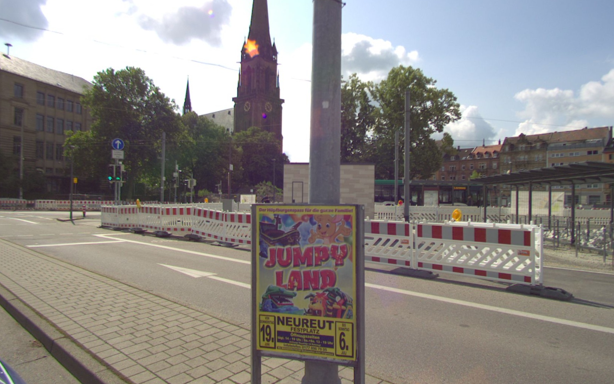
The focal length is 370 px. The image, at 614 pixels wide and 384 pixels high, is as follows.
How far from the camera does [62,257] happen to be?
873 centimetres

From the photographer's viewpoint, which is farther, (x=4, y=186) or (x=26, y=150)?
(x=26, y=150)

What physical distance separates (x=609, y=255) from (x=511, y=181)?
463cm

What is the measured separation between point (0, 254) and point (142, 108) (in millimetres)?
50343

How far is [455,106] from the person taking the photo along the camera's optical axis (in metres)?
51.0

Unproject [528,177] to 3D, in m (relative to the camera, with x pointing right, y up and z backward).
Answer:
(8.67, 0.54, -14.69)

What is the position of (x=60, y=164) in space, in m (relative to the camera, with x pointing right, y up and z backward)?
(-43.33, 4.70, -64.78)

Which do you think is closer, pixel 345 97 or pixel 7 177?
pixel 345 97

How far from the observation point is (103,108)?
51.1 m

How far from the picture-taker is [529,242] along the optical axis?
6363 mm

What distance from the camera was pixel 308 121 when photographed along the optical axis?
2.21 m

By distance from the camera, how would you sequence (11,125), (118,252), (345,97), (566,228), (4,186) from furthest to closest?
(11,125)
(4,186)
(566,228)
(118,252)
(345,97)

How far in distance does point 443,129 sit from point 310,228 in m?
49.7

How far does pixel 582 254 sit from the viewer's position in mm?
11980

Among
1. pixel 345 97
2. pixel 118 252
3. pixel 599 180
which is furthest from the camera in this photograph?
pixel 599 180

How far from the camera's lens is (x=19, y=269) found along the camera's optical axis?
6.60 m

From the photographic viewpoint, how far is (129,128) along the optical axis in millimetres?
52471

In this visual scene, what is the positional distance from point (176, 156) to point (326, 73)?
59.5 metres

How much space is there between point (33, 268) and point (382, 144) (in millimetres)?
48399

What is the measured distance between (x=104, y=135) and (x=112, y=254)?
52039 mm

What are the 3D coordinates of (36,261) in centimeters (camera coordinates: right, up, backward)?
(-538, -135, -733)

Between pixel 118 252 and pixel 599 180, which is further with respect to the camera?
pixel 599 180

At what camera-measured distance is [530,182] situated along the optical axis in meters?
14.0
